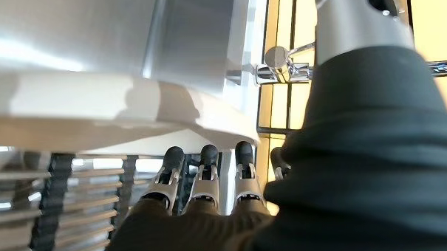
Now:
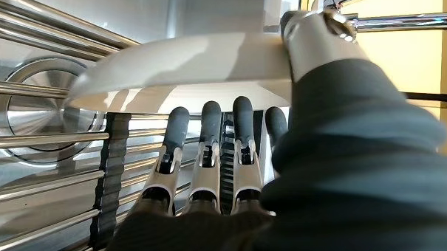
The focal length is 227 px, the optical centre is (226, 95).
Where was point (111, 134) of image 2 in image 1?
[53, 173]
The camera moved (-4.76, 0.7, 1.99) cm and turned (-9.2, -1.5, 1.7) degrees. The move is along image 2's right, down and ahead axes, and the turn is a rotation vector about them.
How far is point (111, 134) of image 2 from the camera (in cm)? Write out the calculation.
Same point in image 1: (53, 173)
Lens distortion: small
Without the rotation = (53, 173) rotated by (9.2, 1.5, -1.7) degrees = (71, 138)
Parallax in x = 71 − 111 = -40 px
Pixels from centre = 71 − 226 = -155 px
Depth = (focal length × move right − pixels from centre × move ahead) / parallax = (227 × (-4.76) − (-155) × 1.99) / (-40) = (-1080.52 − (-308.45)) / (-40) = -772.07 / (-40) = 19.3 cm
